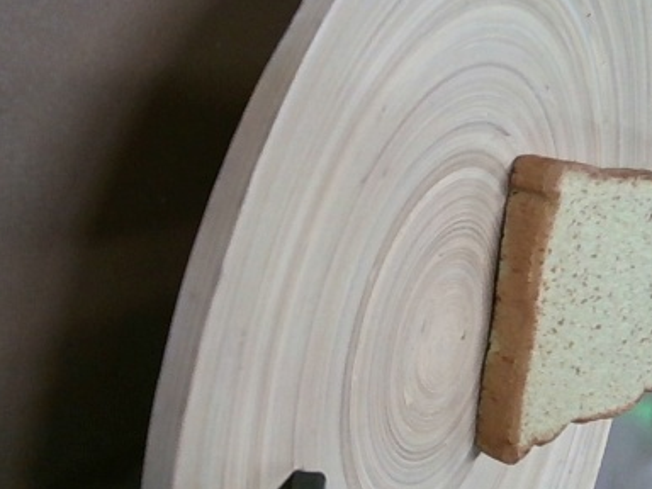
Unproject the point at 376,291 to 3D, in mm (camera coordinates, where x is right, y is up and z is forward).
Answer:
(14, -13, 182)

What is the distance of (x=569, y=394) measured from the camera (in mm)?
269

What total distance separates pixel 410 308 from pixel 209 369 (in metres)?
0.109

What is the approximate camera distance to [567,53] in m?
0.236

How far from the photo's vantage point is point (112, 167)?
12.6cm

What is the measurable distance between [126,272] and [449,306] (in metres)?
0.124

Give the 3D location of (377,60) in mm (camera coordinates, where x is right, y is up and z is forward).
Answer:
(11, 39, 142)

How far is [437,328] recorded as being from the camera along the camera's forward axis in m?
0.220

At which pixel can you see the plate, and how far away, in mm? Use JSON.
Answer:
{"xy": [433, 187], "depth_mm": 198}

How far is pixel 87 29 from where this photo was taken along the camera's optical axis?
0.382 ft

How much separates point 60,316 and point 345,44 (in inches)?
2.89

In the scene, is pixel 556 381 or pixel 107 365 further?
pixel 556 381

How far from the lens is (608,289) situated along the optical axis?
10.56 inches

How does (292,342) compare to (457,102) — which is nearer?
(292,342)

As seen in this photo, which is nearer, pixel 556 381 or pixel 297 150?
pixel 297 150

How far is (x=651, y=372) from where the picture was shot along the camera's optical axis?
0.309 metres

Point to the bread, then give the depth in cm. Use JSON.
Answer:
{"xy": [598, 304], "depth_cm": 26.6}

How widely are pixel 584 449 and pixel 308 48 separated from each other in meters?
0.293

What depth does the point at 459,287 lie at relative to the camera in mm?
227
